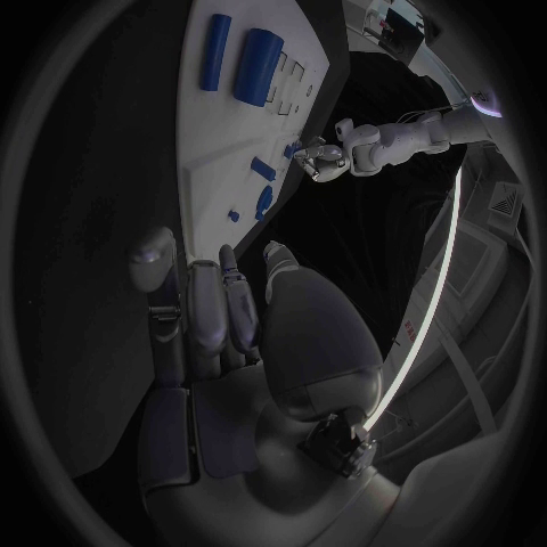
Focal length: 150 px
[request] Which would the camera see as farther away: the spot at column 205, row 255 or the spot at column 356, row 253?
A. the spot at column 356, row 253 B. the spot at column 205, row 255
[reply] A
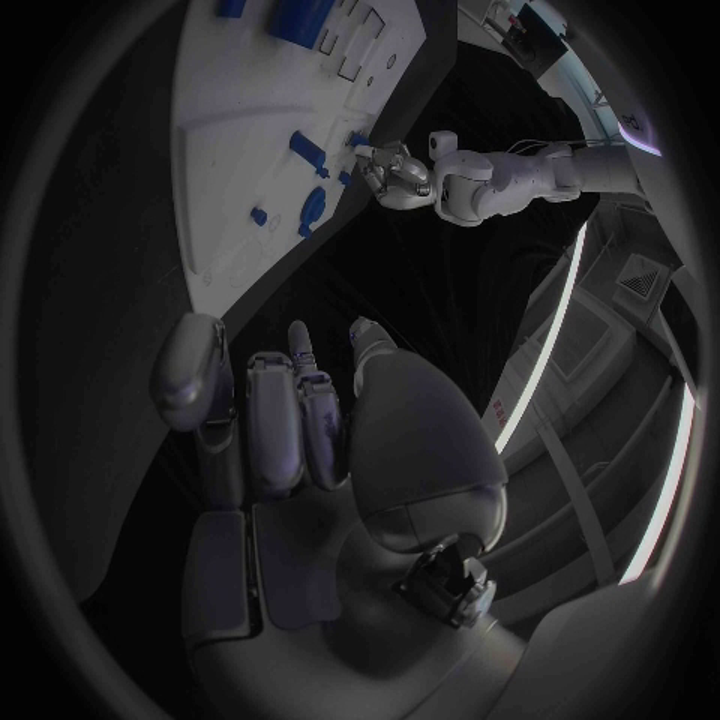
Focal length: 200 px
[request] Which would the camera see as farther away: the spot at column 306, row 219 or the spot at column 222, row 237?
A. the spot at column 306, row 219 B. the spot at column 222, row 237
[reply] A
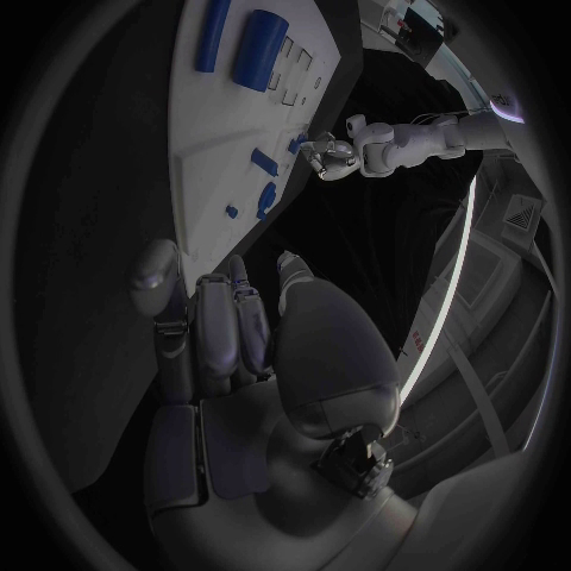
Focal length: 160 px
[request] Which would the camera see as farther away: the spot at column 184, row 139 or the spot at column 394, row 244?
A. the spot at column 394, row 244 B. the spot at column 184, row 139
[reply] A
